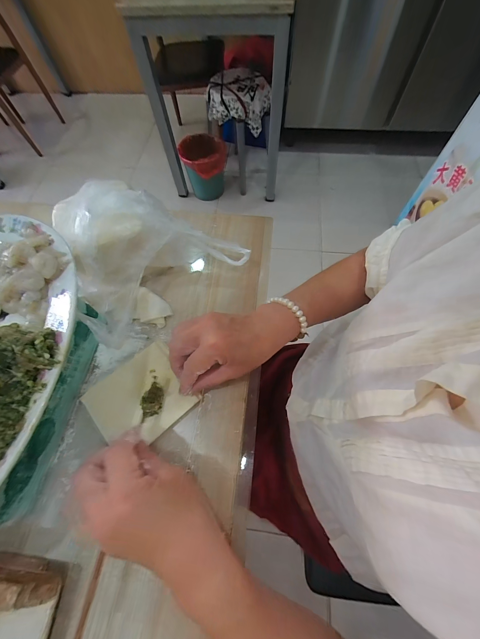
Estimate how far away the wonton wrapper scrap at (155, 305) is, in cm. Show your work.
Edges: (136, 303), (172, 313)
Actual span ≈ 5.0 cm
Apparent span = √((172 − 136)² + (313 − 303)²) = 37 px
Focal length ≈ 250 px
Depth = focal length × actual span / apparent span = 250 × 5.0 / 37 = 33.8 cm
